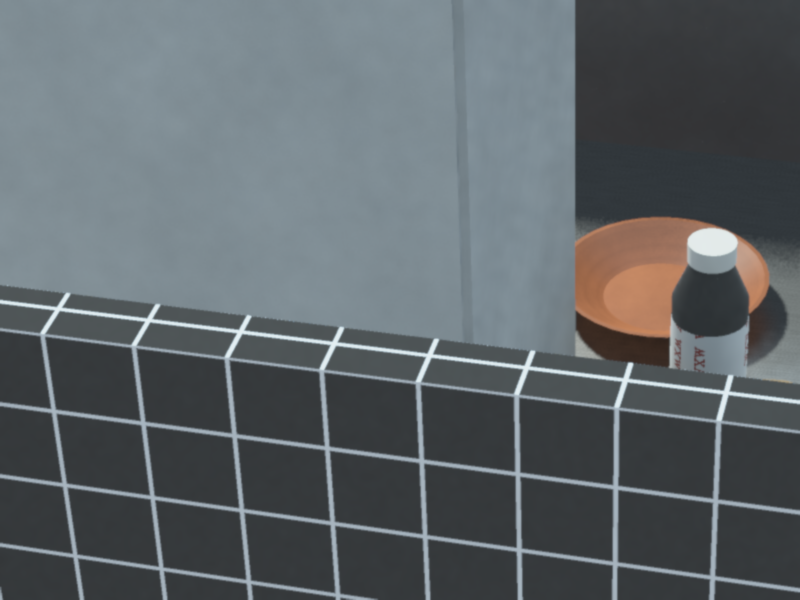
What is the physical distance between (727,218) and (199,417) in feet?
3.767

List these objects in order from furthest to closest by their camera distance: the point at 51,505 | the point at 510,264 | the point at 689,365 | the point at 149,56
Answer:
the point at 689,365 > the point at 510,264 > the point at 149,56 > the point at 51,505

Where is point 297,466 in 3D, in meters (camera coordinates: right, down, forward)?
(-0.028, 0.046, 0.708)

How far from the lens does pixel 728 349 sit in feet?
5.154

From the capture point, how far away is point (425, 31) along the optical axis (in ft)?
3.920

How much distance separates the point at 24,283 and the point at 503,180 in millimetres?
260

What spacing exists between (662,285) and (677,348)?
0.542 feet

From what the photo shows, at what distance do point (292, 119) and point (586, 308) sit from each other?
0.501m

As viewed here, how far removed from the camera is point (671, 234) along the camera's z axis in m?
1.773

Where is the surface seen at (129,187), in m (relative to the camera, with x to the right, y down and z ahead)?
(-0.137, -0.057, 1.295)

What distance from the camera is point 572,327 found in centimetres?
156.9

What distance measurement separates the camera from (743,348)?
1.581 m

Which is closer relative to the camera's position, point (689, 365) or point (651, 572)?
point (651, 572)

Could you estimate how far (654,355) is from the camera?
1684 mm

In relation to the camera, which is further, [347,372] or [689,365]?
[689,365]

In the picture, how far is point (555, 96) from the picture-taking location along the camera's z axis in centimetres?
142.7

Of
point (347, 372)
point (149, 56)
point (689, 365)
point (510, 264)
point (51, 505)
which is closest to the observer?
point (347, 372)

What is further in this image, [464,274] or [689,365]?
[689,365]

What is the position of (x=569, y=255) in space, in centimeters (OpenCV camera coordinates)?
(10.2, -2.7, 152.9)

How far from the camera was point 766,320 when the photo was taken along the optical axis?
5.616 feet

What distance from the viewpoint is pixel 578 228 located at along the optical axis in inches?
71.36

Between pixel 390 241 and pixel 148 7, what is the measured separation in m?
0.167

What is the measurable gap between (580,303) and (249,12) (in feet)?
1.791
